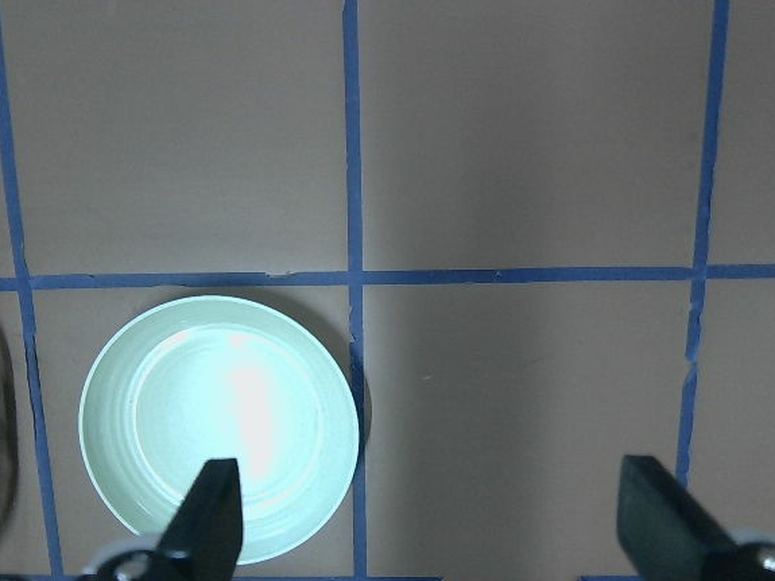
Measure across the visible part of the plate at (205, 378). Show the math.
Physical size ≈ 19.7 cm
Opposite edges: (84, 385), (354, 463)
Size in pixels = √((354 − 84)² + (463 − 385)²) = 281 px
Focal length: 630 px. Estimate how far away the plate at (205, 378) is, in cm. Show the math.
Distance from the camera = focal length × physical size / size in pixels = 630 × 19.7 / 281 = 44.2 cm
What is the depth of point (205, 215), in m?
0.438
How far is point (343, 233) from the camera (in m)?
0.438
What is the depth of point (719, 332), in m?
0.444
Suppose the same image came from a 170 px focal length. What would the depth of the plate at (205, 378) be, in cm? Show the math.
Distance from the camera = focal length × physical size / size in pixels = 170 × 19.7 / 281 = 11.9 cm
